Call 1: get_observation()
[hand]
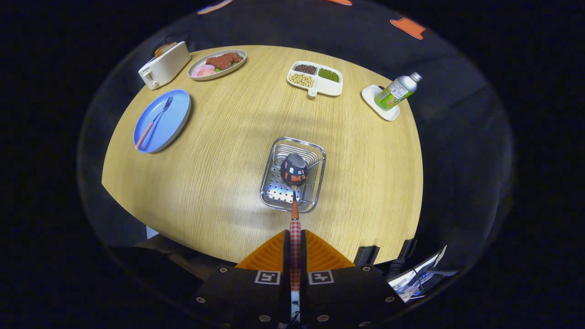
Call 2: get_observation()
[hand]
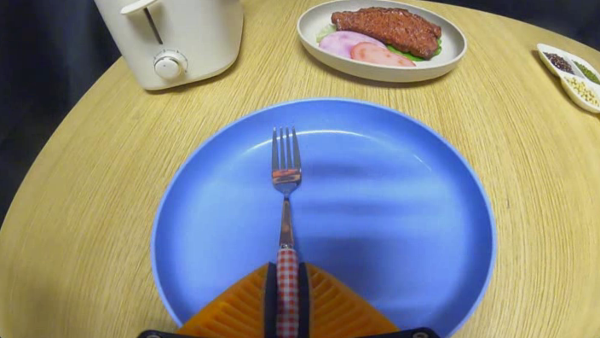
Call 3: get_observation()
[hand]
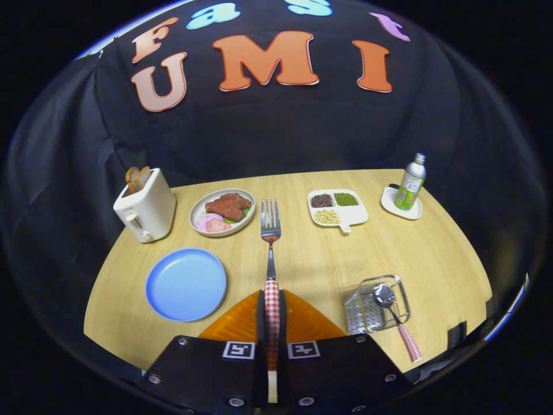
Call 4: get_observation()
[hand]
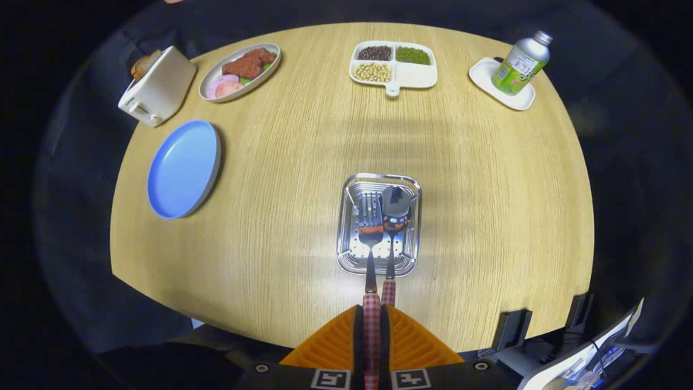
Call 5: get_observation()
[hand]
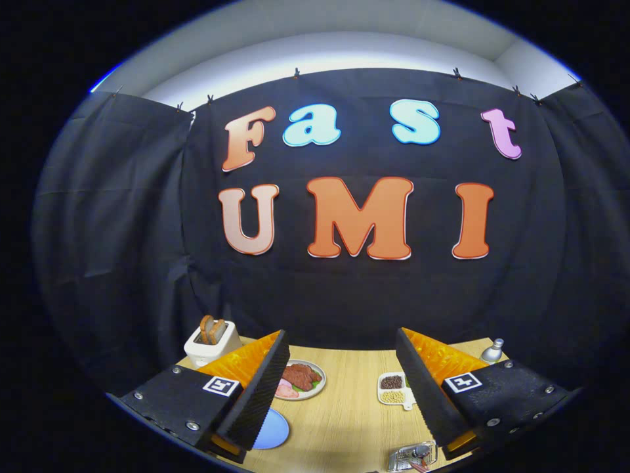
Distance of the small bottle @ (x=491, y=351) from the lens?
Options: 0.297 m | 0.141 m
0.297 m
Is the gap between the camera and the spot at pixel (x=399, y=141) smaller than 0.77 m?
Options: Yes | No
Yes
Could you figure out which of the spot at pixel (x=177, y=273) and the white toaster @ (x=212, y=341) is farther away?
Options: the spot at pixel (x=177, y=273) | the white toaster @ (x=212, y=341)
the spot at pixel (x=177, y=273)
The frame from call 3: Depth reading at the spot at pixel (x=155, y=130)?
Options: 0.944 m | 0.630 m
0.630 m
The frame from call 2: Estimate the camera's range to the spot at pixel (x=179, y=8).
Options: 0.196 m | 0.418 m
0.196 m
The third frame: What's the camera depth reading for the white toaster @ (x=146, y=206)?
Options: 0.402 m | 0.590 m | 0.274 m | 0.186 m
0.402 m
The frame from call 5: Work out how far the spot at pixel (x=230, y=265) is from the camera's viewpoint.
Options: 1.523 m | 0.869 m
0.869 m
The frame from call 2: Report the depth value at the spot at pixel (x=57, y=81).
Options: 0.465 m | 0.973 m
0.465 m
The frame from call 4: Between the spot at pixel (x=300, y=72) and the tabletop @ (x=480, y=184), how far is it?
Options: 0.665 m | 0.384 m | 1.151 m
0.384 m
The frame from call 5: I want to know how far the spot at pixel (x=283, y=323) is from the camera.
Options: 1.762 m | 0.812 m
0.812 m
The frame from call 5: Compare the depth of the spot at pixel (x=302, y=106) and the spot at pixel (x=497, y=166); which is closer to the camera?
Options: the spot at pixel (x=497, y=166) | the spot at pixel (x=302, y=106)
the spot at pixel (x=497, y=166)
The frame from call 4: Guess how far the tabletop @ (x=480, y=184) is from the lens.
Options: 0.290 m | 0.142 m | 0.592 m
0.290 m
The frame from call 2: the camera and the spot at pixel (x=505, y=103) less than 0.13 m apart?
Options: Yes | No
No
